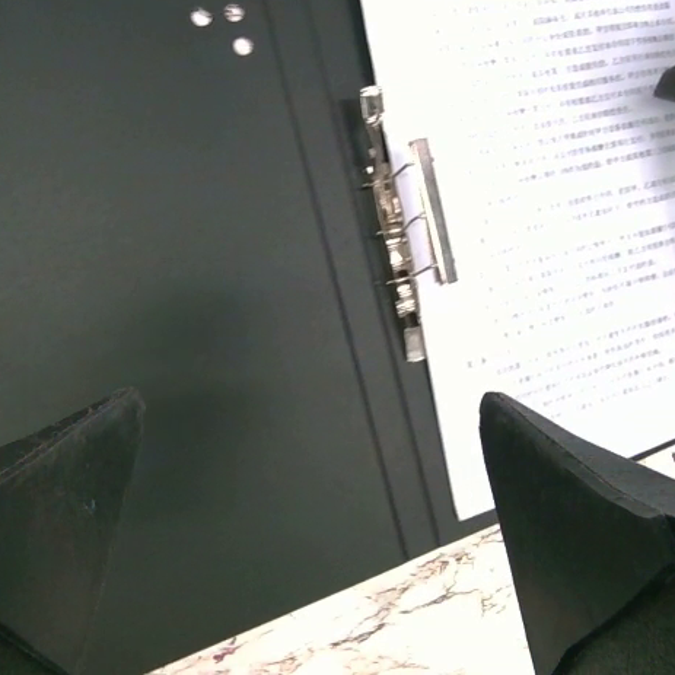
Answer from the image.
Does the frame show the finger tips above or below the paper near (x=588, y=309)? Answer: The finger tips appear below the paper near (x=588, y=309) in the frame.
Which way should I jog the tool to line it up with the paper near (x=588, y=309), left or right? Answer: Confirmed: right.
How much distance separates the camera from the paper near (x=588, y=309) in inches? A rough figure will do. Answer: 13 in.
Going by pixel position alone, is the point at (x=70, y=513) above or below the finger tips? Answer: The point at (x=70, y=513) appears below the finger tips in the picture.
